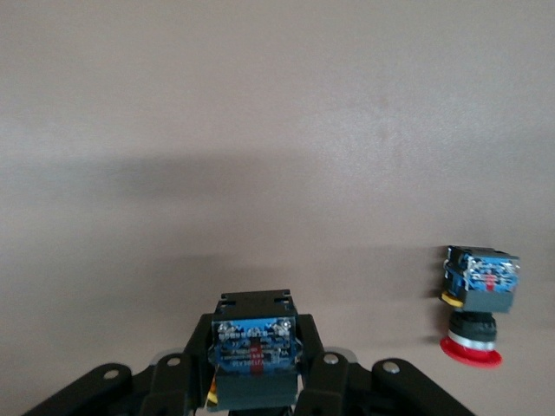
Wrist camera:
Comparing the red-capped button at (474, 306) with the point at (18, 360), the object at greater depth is the point at (18, 360).
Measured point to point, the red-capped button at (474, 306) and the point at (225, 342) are 17.7 centimeters apart.
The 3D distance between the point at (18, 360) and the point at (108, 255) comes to 11.4 centimeters.
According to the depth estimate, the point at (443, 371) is 25.9 centimeters from the camera.
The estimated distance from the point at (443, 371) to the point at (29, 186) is 33.9 centimeters.
